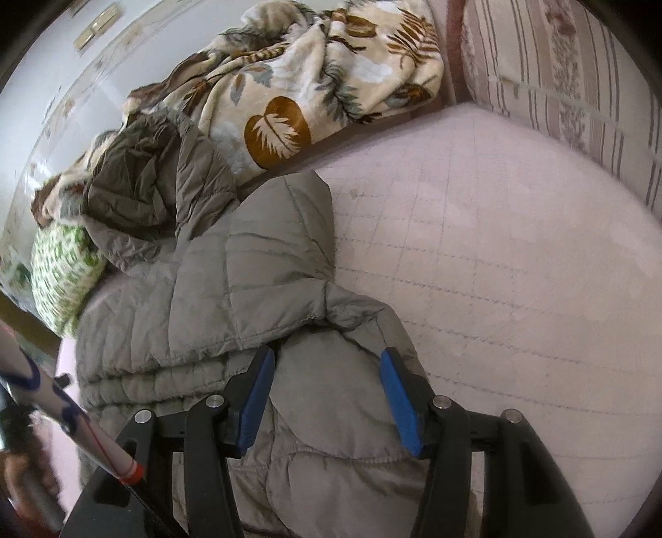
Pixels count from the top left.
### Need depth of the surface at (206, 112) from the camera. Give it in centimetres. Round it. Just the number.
33

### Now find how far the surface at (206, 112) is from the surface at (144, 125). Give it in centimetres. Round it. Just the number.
12

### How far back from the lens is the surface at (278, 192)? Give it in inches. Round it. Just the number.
9

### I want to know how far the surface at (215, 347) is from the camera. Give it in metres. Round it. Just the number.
0.17

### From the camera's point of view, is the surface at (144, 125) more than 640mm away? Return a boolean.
False

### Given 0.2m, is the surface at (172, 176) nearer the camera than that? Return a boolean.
False

